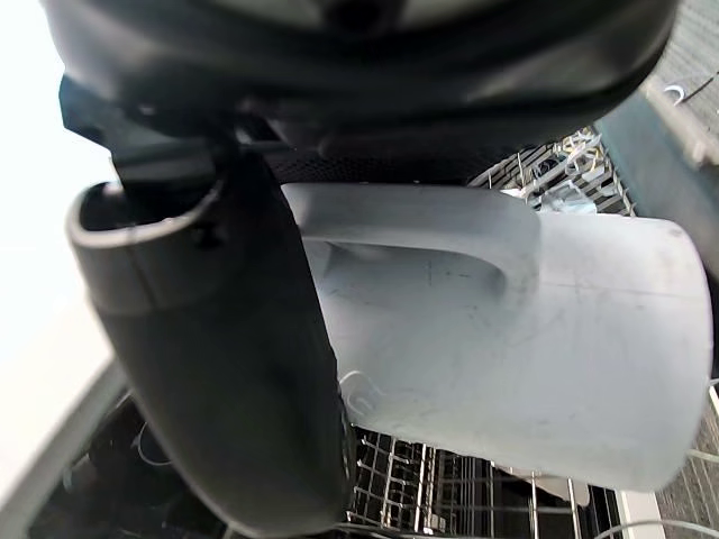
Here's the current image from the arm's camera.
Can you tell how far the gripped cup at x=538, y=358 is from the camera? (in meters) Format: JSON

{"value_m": 0.078}

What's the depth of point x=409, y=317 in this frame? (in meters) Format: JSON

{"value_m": 0.089}

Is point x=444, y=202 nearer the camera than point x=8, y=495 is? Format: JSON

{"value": true}

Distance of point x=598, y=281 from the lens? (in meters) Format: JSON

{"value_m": 0.078}

